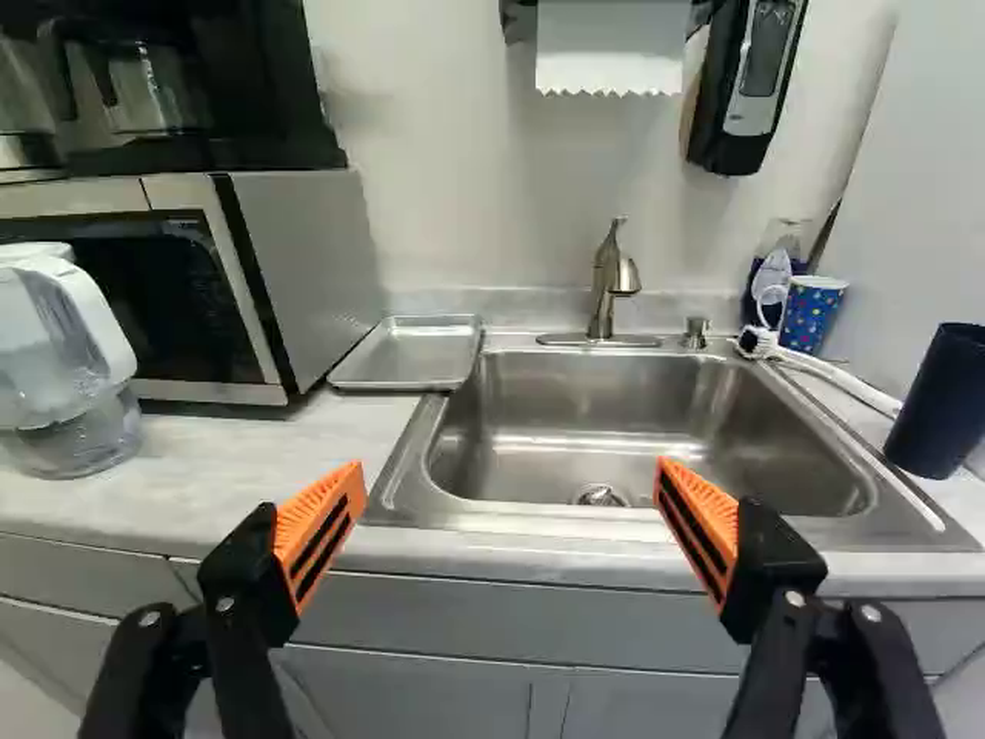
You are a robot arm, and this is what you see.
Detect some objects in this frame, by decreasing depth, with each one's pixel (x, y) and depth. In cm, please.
stainless steel sink: [537, 439], 80.7 cm
metal tray: [404, 353], 75.8 cm
clear plastic bottle: [790, 236], 69.9 cm
white dish brush: [753, 342], 68.7 cm
polka dot paper cup: [813, 304], 63.8 cm
black soap dispenser: [750, 54], 55.1 cm
silver faucet: [614, 274], 52.9 cm
white paper towel: [621, 48], 49.2 cm
black coffee maker: [143, 86], 47.8 cm
silver microwave: [248, 288], 44.2 cm

